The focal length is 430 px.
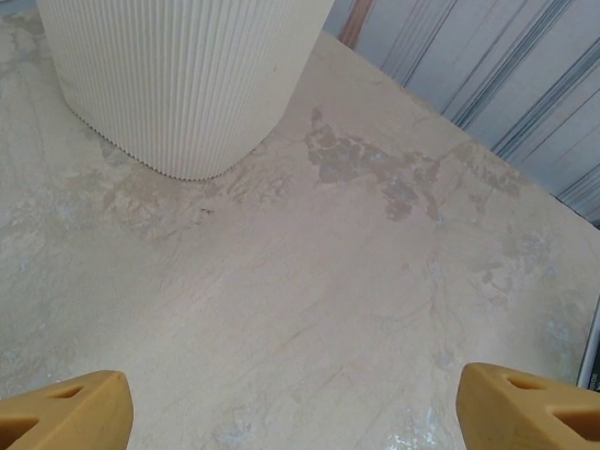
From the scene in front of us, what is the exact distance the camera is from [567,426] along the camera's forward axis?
0.066 metres

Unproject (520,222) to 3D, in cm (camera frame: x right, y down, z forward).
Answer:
(26.9, -0.2, 52.6)

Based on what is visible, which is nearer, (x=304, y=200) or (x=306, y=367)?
(x=306, y=367)

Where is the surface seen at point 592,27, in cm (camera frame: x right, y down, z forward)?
(34.4, -23.2, 51.0)

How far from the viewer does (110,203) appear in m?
0.372

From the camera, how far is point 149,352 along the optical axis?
31.5 cm

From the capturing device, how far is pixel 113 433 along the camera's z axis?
0.085 meters

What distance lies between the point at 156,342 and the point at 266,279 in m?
0.107

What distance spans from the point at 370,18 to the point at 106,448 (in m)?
0.694

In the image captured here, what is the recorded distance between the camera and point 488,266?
1.539 ft

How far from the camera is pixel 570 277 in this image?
1.637ft

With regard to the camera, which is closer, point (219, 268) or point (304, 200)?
point (219, 268)

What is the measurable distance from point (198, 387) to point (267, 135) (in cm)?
27.8

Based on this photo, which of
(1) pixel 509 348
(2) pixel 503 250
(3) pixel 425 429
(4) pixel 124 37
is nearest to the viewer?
(4) pixel 124 37

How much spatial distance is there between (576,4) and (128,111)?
0.517 meters

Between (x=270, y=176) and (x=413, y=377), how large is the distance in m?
0.235

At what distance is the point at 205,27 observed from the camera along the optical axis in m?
0.270

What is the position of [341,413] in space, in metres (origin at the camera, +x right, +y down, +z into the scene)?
(0.032, 0.148, 0.334)

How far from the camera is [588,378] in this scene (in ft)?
1.402

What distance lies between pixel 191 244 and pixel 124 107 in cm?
12.7

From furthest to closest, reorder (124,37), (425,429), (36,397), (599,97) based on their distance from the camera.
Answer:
(599,97) → (425,429) → (124,37) → (36,397)

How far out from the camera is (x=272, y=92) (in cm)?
39.3

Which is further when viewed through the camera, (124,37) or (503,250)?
(503,250)
